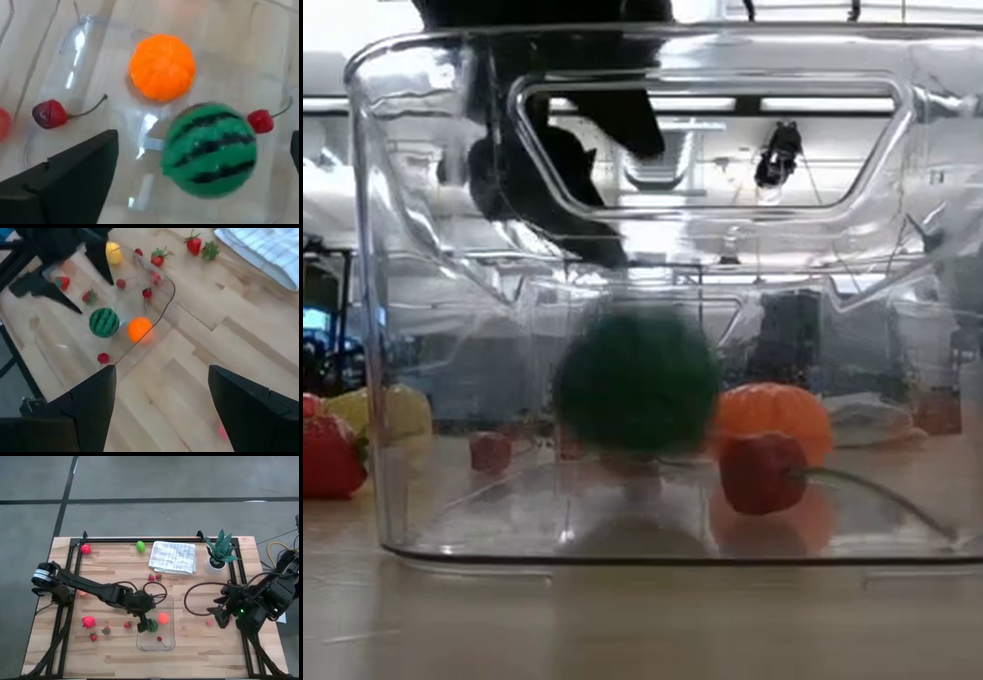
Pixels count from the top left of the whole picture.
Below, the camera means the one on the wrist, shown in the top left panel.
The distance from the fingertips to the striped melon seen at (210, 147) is 5.5 centimetres.
